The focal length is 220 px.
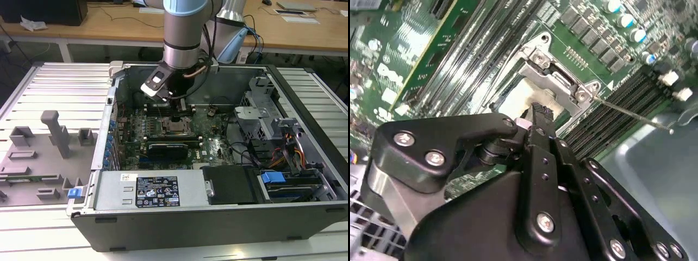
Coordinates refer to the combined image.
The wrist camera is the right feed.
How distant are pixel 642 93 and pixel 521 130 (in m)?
0.114

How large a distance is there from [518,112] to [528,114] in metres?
0.027

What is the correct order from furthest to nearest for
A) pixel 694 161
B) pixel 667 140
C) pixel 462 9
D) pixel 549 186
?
pixel 667 140 > pixel 694 161 > pixel 462 9 > pixel 549 186

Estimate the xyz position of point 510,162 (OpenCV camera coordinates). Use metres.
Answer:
(-0.006, 0.017, 0.113)

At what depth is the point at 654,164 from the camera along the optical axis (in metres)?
0.171

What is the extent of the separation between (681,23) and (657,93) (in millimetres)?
52

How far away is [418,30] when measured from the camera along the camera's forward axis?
15.2cm

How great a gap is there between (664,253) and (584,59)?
13.1cm

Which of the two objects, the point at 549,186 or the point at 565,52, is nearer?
the point at 549,186

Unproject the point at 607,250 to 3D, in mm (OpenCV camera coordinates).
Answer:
(25, 36, 63)

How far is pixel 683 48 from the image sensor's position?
0.161 m

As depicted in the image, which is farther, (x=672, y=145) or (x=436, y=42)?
(x=672, y=145)

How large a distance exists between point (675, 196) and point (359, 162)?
0.265 meters

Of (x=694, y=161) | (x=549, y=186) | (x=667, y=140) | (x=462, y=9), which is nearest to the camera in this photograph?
(x=549, y=186)

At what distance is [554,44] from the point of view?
6.21 inches

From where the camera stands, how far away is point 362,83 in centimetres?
17.2

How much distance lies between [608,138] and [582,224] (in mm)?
138

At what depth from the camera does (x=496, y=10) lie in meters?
0.145

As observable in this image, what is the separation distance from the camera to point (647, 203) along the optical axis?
0.156 m

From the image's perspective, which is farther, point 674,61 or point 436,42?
point 674,61

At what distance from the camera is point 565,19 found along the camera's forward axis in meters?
0.144

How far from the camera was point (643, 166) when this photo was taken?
0.581 ft

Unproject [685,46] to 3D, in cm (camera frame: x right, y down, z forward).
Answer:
(12.1, -6.1, 15.9)
